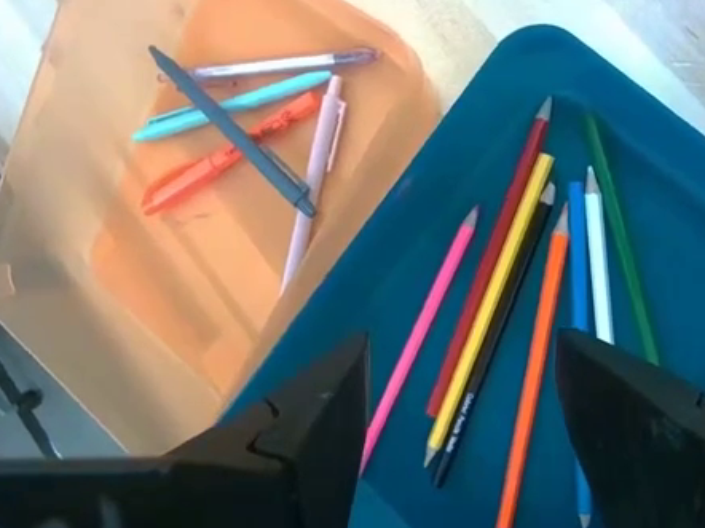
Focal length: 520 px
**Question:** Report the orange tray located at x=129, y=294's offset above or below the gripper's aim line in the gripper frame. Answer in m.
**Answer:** down 0.091 meters

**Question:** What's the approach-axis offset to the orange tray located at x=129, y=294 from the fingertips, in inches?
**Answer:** 8.9 inches

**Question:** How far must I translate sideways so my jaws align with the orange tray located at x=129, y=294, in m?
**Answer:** left 0.204 meters

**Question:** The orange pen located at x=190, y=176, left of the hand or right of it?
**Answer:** left

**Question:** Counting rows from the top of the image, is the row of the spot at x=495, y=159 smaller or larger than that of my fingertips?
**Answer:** smaller

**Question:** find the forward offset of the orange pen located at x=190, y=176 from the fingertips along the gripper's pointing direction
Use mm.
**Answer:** 218 millimeters

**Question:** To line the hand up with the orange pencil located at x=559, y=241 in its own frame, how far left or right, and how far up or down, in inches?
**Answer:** right 2.3 inches, down 0.9 inches

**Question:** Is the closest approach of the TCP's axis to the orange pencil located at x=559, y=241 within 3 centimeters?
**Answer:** no

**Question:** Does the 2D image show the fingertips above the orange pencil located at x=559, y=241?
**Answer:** no

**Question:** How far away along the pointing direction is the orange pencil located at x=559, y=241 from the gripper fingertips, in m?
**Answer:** 0.133 meters

